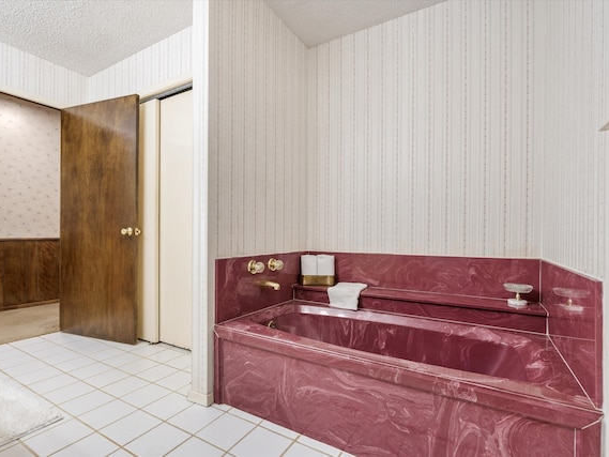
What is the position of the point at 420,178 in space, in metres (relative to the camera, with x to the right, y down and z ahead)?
(0.79, -0.34, 2.08)

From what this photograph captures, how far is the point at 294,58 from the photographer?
2.37 metres

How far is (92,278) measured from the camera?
2623mm

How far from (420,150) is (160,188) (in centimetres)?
205

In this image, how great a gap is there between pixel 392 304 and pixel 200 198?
133cm

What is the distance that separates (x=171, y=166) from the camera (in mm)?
2464

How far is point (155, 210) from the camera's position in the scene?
2495mm

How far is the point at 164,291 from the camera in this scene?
2496mm

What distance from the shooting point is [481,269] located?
6.13 ft

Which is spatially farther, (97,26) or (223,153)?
(97,26)

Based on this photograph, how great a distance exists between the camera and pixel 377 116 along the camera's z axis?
7.33ft

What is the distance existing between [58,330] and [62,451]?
2.03m

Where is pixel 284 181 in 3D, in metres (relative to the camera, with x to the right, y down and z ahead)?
(-0.15, -0.35, 2.24)

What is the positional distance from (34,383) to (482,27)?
3.45 meters

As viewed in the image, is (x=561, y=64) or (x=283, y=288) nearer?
(x=561, y=64)

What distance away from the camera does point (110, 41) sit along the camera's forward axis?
258 cm

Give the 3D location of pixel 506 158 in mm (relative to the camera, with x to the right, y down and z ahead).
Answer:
(1223, -421, 1846)

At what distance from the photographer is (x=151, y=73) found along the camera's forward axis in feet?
8.83

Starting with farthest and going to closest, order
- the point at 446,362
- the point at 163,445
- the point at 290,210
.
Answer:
the point at 290,210 > the point at 446,362 > the point at 163,445

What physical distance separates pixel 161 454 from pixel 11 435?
0.71 metres

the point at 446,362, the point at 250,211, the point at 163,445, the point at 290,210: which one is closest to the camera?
the point at 163,445

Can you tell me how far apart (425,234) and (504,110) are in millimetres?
880

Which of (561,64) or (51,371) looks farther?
(51,371)
